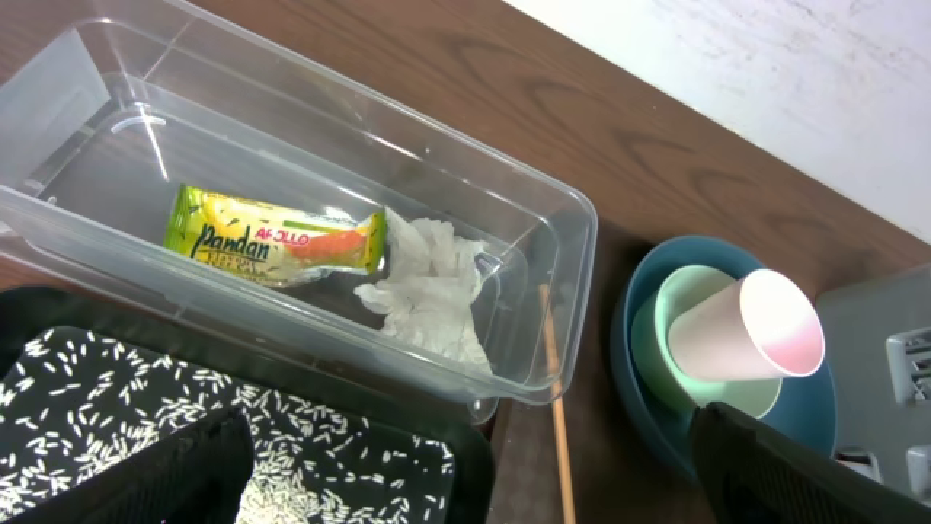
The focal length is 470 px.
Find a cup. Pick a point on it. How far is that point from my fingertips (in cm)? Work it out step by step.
Where the fingertips would meet: at (464, 430), depth ≈ 9.5 cm
Cup: at (748, 336), depth ≈ 30.6 cm
Ahead = object depth − fingertip depth = 30.6 − 9.5 = 21.1 cm
Right of the fingertips ≈ 18.3 cm
Down from the fingertips ≈ 1.5 cm
Straight-line distance = √(ahead² + right² + down²) = √(21.1² + 18.3² + 1.5²) = 28.0 cm
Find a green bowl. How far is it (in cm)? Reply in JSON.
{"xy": [693, 283], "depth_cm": 36.8}
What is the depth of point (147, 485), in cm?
6.6
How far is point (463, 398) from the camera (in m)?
0.301
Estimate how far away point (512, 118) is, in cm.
44.2
